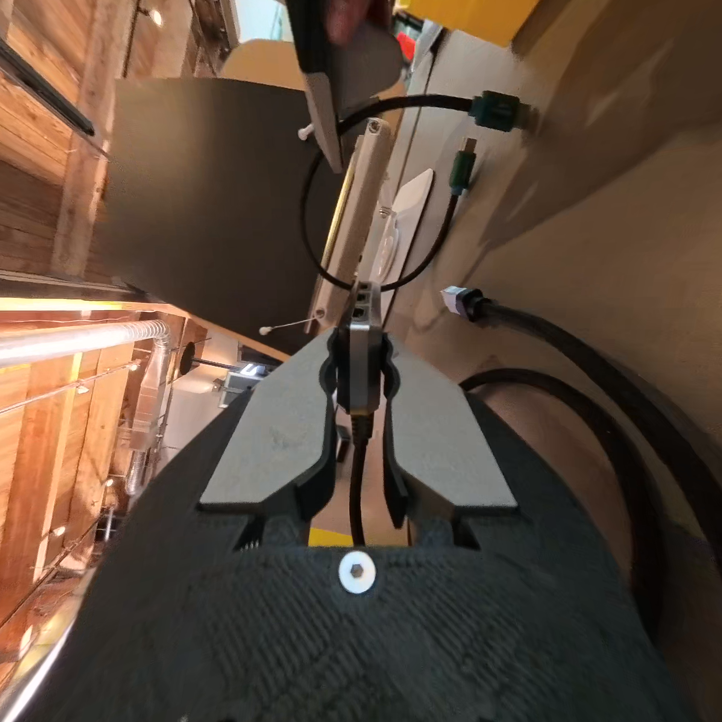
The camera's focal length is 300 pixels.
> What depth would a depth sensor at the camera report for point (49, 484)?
Maybe 11.9 feet.
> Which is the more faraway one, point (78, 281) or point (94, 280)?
Looks like point (94, 280).
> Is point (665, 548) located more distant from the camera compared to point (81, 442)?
no
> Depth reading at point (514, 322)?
Estimated at 0.5 feet.
